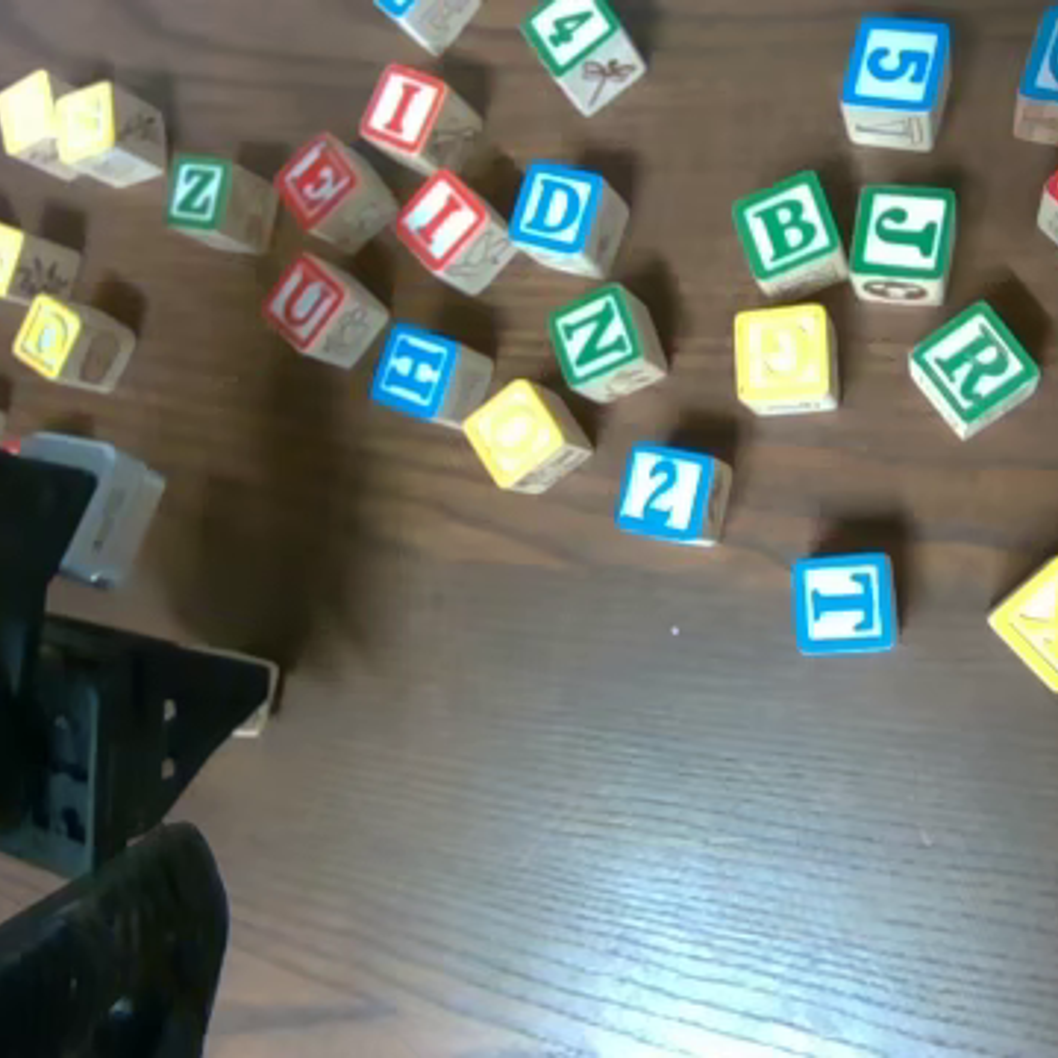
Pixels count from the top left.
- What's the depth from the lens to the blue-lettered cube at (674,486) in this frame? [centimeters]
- Roughly 32.1 cm.
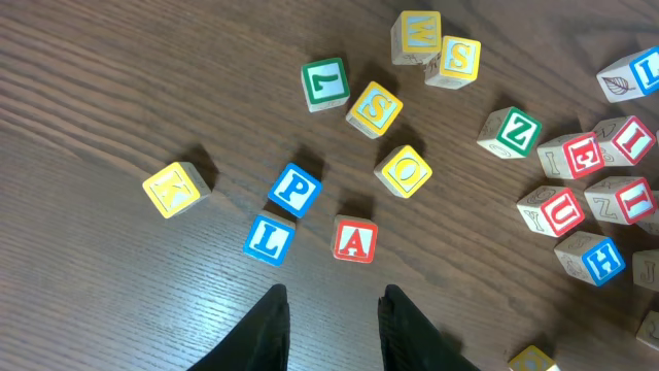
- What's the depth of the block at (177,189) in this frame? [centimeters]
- Roughly 23.4 cm.
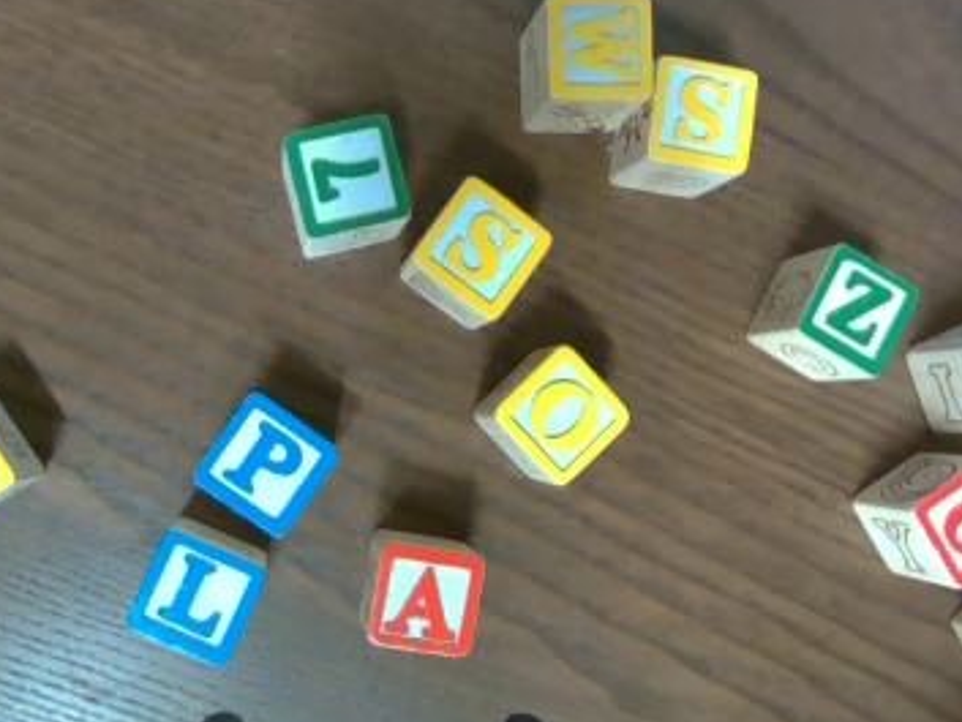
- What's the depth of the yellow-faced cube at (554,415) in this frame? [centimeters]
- Roughly 24.9 cm.
